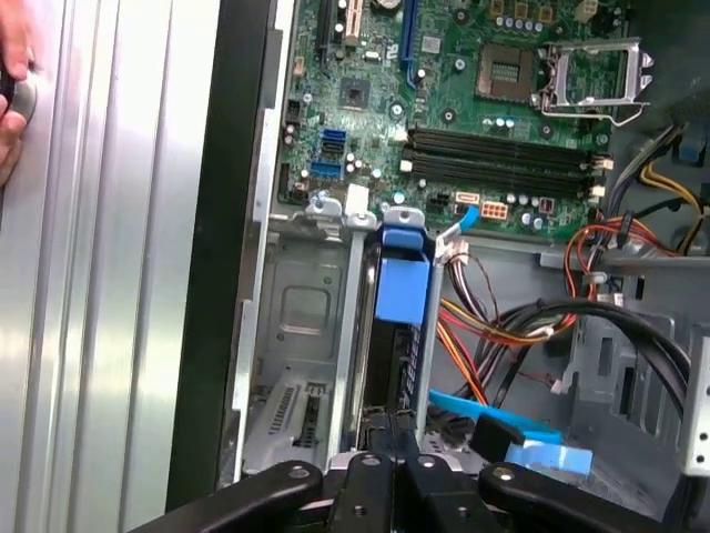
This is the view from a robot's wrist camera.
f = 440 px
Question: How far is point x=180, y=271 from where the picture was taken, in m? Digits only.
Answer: 0.338

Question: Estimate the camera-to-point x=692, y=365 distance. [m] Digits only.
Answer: 0.192

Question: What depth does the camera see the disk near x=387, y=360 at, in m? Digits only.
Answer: 0.193

